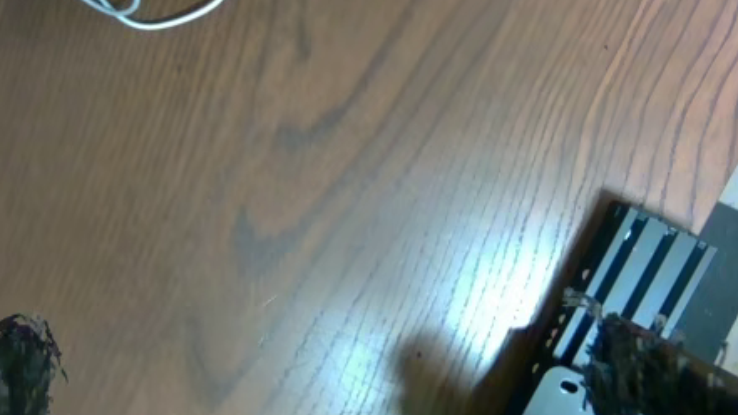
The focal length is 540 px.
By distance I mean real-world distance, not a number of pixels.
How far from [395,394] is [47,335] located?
22.7 centimetres

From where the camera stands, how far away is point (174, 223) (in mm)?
327

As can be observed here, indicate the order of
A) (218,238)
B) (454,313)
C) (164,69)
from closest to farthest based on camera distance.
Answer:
(164,69)
(218,238)
(454,313)

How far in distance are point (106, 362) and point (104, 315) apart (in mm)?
31

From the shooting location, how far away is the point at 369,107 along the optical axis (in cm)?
32.8

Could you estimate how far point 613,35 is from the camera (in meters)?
0.337

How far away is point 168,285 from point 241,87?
0.132m

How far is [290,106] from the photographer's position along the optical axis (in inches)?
12.71

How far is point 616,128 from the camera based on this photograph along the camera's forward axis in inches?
13.63

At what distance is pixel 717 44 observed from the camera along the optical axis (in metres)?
0.344

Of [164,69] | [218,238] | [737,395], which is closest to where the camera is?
[737,395]

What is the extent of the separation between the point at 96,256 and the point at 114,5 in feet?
0.507

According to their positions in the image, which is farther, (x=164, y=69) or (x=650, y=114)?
(x=650, y=114)

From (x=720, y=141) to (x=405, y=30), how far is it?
0.205 m

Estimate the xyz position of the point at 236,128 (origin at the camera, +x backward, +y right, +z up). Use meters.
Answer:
(-0.321, -0.081, 0.048)

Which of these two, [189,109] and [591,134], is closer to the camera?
[189,109]

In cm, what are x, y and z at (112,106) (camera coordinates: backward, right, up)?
(-31.1, -15.5, 6.1)

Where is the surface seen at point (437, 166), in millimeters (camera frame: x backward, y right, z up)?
(-338, 41, 25)

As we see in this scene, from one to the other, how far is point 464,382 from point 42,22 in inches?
13.57

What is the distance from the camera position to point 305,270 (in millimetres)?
340

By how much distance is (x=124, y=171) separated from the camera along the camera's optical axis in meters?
0.318

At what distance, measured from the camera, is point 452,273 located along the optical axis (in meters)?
0.351
